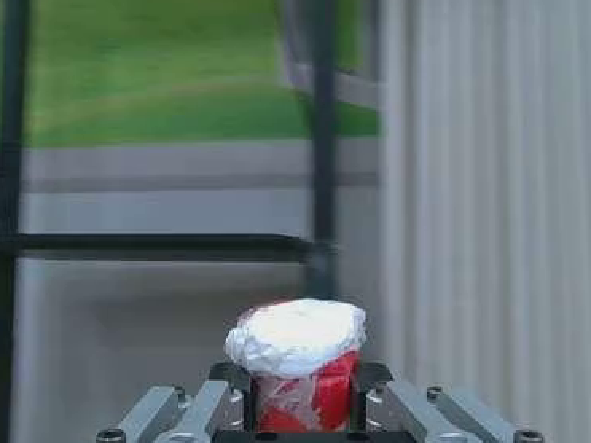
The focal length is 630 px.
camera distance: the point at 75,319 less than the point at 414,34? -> No.
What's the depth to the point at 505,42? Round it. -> Approximately 0.91 m.
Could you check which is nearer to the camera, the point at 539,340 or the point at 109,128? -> The point at 539,340.
